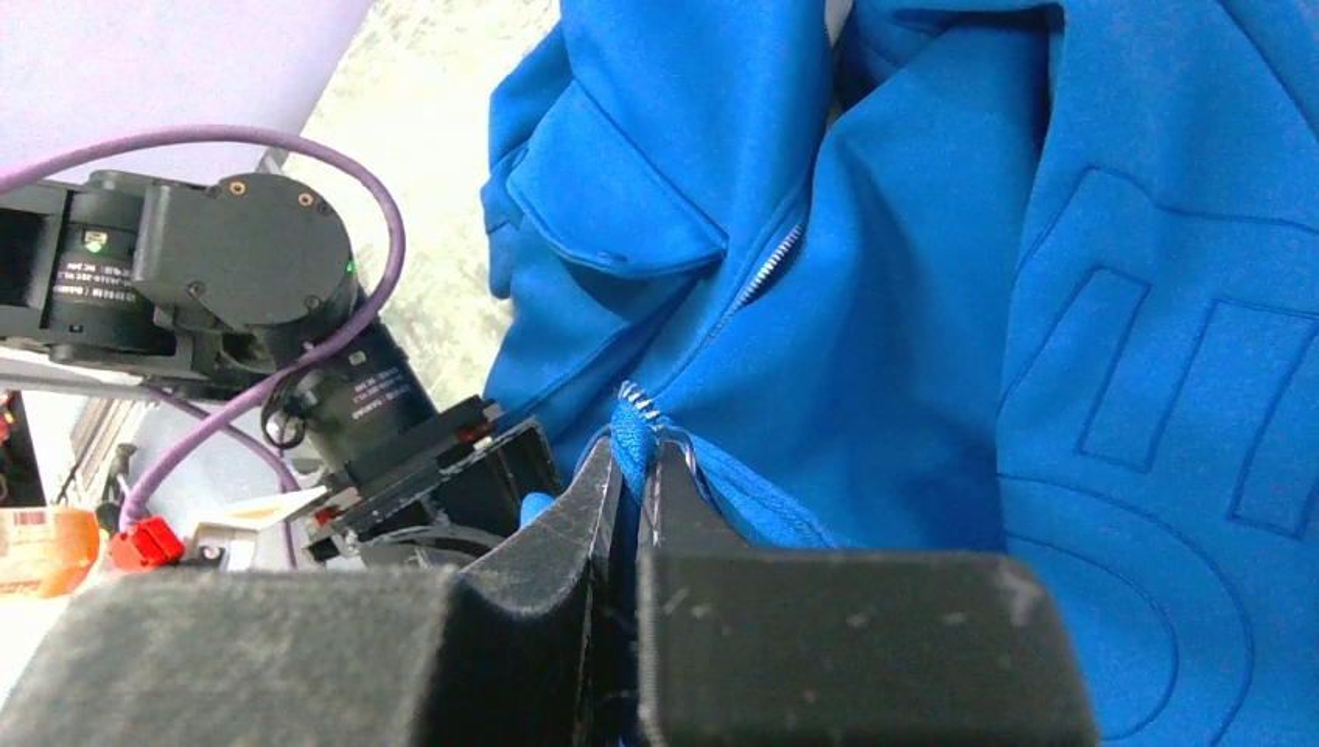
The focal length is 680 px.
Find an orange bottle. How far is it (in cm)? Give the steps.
Position in the image: (47, 536)
Edges: (50, 508), (50, 596)
Size in pixels = 596 - 508 = 88 px
Physical size ≈ 9.5 cm
Distance = focal length · physical size / size in pixels = 680 · 9.5 / 88 = 73.4 cm
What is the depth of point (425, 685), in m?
0.032
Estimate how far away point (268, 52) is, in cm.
62.7
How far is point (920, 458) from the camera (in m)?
0.265
